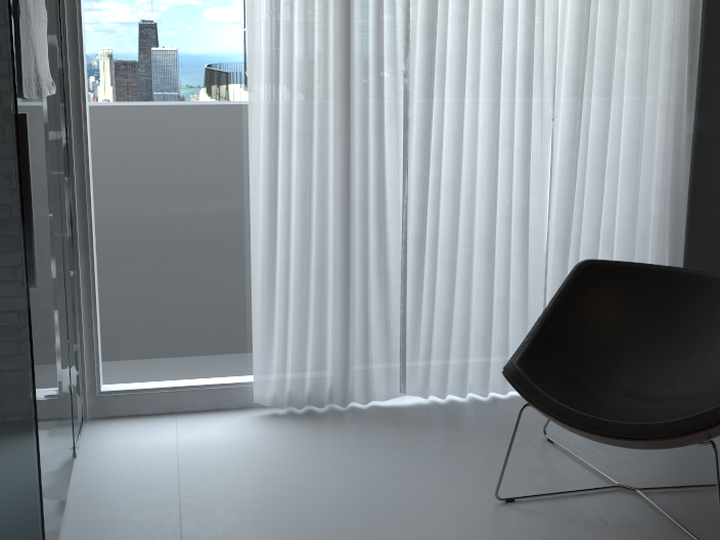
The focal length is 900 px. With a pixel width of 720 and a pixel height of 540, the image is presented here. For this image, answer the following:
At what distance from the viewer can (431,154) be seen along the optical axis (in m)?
3.59

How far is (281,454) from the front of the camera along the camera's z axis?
328cm

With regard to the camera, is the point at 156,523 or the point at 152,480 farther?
the point at 152,480

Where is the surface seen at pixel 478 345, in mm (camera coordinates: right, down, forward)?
(491, 312, 3798)

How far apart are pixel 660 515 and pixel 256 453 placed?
1376 mm

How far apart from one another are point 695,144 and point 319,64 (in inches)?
63.2

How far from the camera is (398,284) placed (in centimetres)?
365

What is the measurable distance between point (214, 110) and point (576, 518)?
195 centimetres

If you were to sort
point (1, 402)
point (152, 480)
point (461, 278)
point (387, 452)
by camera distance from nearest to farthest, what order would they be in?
point (1, 402) < point (152, 480) < point (387, 452) < point (461, 278)

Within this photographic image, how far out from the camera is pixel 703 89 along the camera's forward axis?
12.1 ft

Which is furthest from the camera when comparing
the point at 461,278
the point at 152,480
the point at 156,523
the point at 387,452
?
the point at 461,278

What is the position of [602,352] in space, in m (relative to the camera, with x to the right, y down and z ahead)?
(0.85, 0.29, 3.19)

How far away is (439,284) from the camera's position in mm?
3719

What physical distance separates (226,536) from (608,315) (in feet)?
5.00

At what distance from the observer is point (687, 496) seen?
119 inches

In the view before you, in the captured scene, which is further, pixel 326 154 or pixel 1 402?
pixel 326 154

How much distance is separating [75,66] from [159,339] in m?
1.11

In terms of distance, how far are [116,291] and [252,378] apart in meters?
0.66

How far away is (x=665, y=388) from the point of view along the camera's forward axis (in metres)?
3.05

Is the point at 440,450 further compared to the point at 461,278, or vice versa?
the point at 461,278

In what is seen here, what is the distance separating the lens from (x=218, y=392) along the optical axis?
366 cm

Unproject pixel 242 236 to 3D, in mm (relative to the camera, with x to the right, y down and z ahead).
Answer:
(-468, -133, 3592)

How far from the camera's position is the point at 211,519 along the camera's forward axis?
282 cm
